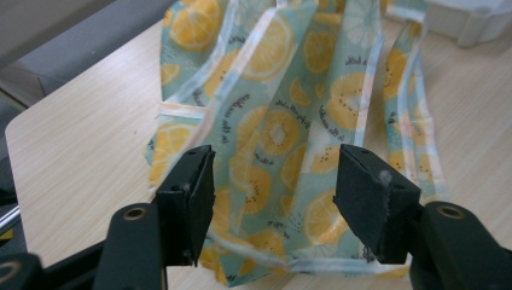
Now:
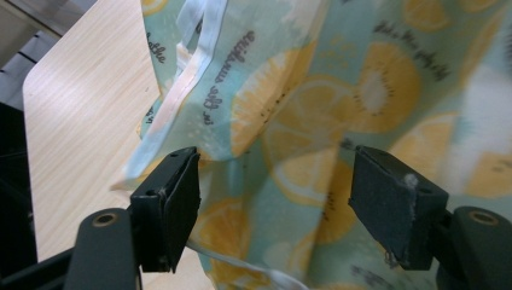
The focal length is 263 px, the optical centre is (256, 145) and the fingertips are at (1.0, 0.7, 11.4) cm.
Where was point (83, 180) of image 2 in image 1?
[77, 198]
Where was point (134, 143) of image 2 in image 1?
[128, 166]
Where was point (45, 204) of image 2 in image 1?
[37, 220]
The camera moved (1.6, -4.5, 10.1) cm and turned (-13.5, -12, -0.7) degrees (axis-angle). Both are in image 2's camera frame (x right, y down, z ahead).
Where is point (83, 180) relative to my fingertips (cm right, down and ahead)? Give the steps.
In image 1: (77, 198)
Lens distortion: small
Corrected for the turn = (77, 198) rotated by (13.5, 12, 0.7) degrees = (151, 131)
Parallax in x = 151 - 83 = 68 px
Pixels from centre = 151 - 256 = -105 px
Depth = (focal length · move right - pixels from centre · move ahead) / parallax = (263 · 1.6 - (-105) · 10.1) / 68 = (420.8 - (-1060.5)) / 68 = 1481.3 / 68 = 21.8 cm
Right of the camera = (x - centre x) · depth / focal length = (83 - 256) · 21.8 / 263 = -14.3 cm
Down from the camera = (y - centre y) · depth / focal length = (180 - 145) · 21.8 / 263 = 2.9 cm
From the fingertips = (right, down, depth) - fingertips = (-14.3, 2.9, 21.8) - (1.0, 0.7, 11.4) = (-15.3, 2.2, 10.4) cm
Would closing now pinch that exact spot? no
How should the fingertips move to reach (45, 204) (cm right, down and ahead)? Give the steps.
In image 1: (37, 220)
Lens distortion: small
Corrected for the turn = (37, 220) rotated by (13.5, 12, 0.7) degrees = (122, 149)
Parallax in x = 122 - 45 = 77 px
Pixels from centre = 122 - 256 = -134 px
Depth = (focal length · move right - pixels from centre · move ahead) / parallax = (263 · 1.6 - (-134) · 10.1) / 77 = (420.8 - (-1353.4)) / 77 = 1774.2 / 77 = 23.0 cm
Right of the camera ≈ -18.7 cm
Down from the camera ≈ 5.3 cm
From the fingertips = (right, down, depth) - fingertips = (-18.7, 5.3, 23.0) - (1.0, 0.7, 11.4) = (-19.7, 4.6, 11.6) cm
Would closing now pinch that exact spot? no
